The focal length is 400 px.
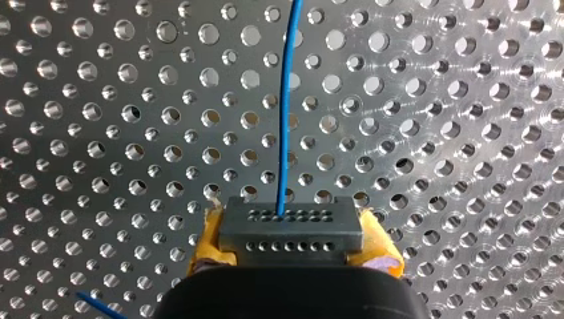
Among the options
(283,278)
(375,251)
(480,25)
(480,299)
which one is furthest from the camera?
(480,299)

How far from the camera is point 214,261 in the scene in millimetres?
119

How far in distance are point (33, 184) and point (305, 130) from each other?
0.15m

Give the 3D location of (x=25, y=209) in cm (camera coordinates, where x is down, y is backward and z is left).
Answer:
(2.2, -22.4, 14.4)

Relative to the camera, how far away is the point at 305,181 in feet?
0.70

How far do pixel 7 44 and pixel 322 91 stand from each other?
0.15m

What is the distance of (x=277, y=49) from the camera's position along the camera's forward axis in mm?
191

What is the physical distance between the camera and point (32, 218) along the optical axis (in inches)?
8.89

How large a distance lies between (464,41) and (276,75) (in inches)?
3.52

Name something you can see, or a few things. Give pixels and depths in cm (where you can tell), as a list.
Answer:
- connector (290,226): 12.1 cm
- cable (286,100)

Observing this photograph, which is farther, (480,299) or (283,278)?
(480,299)

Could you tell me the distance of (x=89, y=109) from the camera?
20.5cm

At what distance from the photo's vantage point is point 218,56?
193 mm

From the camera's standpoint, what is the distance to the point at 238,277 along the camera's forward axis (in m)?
0.08

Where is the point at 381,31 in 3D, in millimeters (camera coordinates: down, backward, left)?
(-65, -187, -45)

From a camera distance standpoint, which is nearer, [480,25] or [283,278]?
[283,278]

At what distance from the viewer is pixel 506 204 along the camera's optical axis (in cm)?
21.3
